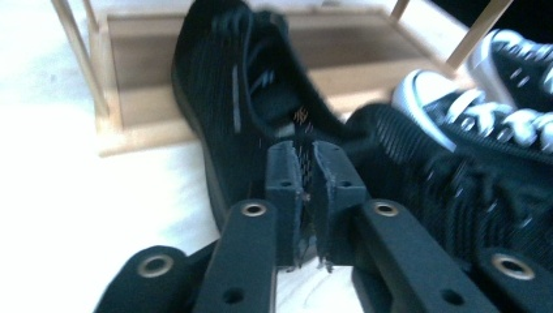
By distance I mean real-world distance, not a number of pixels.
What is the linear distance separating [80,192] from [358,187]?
0.700 ft

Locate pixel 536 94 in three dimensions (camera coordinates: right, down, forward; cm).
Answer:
(29.9, -7.2, 32.3)

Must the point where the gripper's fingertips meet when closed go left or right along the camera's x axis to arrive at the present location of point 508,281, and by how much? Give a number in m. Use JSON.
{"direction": "right", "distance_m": 0.033}

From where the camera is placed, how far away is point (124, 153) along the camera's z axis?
0.233 metres

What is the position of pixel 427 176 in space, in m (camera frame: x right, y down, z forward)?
(0.099, 0.013, 0.185)

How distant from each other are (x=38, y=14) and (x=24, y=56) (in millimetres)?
80

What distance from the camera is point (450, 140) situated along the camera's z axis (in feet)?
0.895

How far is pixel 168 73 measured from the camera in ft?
0.983

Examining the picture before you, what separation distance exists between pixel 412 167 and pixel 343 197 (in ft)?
0.464

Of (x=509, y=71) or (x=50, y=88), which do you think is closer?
(x=50, y=88)

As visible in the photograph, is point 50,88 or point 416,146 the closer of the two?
point 416,146

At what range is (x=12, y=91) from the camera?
9.92 inches

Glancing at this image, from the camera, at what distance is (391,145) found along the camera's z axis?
0.217 m

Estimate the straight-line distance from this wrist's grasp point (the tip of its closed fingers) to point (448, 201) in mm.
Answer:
114

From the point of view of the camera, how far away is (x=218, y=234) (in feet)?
0.684

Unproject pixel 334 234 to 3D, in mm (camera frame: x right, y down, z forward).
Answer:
(17, 22, 81)

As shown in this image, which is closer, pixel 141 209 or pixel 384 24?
pixel 141 209

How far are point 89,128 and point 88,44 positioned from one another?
0.126m

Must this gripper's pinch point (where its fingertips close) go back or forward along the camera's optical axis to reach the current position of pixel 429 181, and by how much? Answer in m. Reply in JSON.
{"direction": "forward", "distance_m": 0.071}

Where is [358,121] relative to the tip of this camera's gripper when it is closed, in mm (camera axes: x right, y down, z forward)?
(62, -38, 135)

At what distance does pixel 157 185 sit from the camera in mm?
223

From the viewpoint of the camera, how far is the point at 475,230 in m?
0.159

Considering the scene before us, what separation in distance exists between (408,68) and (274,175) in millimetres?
386

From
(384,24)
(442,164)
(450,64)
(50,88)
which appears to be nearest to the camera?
(442,164)

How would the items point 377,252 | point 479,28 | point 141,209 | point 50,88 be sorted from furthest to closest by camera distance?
point 479,28 > point 50,88 > point 141,209 > point 377,252

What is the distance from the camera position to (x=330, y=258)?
84 millimetres

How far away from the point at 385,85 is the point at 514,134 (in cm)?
15.1
